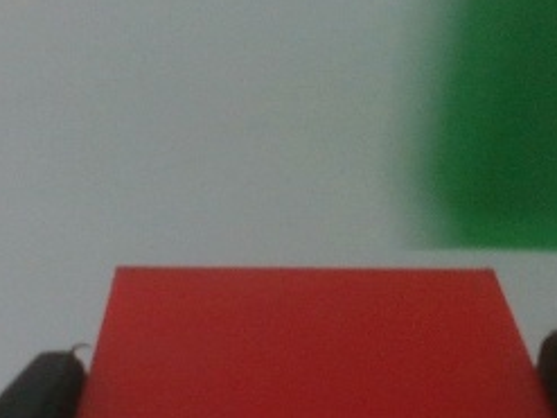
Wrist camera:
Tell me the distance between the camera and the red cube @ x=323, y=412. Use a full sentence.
From the viewpoint of this photo, the red cube @ x=323, y=412 is 4.5 inches away.
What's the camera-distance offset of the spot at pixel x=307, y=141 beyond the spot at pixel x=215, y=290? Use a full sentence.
Relative to the camera, the spot at pixel x=307, y=141 is deeper than the spot at pixel x=215, y=290 by 3.7 inches.
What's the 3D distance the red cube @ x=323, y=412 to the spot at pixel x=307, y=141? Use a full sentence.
A straight line from the red cube @ x=323, y=412 to the spot at pixel x=307, y=141 would be 5.0 inches long.
